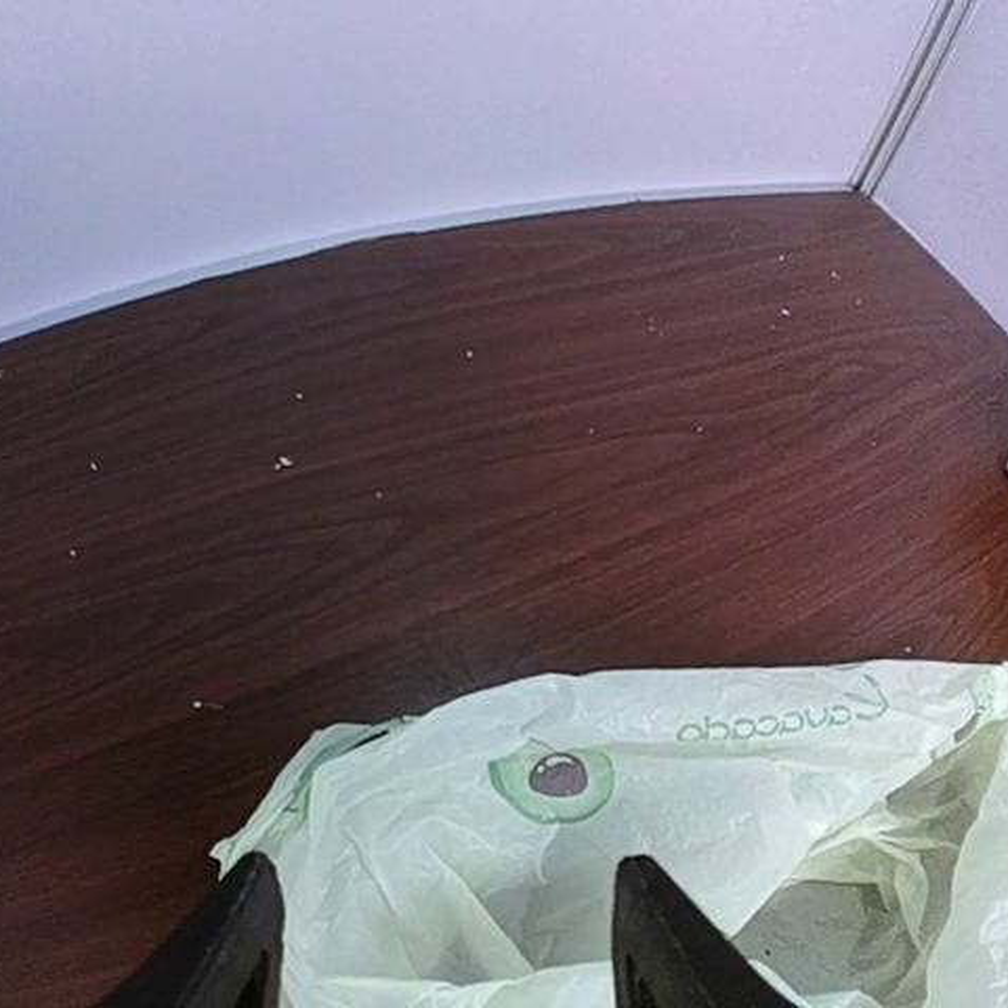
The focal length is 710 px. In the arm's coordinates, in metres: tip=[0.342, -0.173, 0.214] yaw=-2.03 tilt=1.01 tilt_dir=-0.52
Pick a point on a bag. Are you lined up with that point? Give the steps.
Bag: pixel (868, 866)
Going straight down, the gripper lands at: (403, 918)
Error right in the image ≈ 0.225 m
Error up in the image ≈ 0.007 m
Image right, in the arm's axes = (cos(yaw), sin(yaw)) = (cos(-2.03), sin(-2.03)) = (-0.443, -0.896)
Image up, in the arm's axes = (-sin(yaw), cos(yaw)) = (0.896, -0.443)
Move = error right × image right + error up × image up = 0.225 × (-0.443, -0.896) + 0.007 × (0.896, -0.443) = (-0.093, -0.205) m
Target = tip + move = (0.342, -0.173) + (-0.093, -0.205) = (0.249, -0.378) m
Distance to move = √((-0.093)² + (-0.205)²) = 0.225 m
Lined up (within 0.02 m)? 0.225 ≥ 0.02, so no
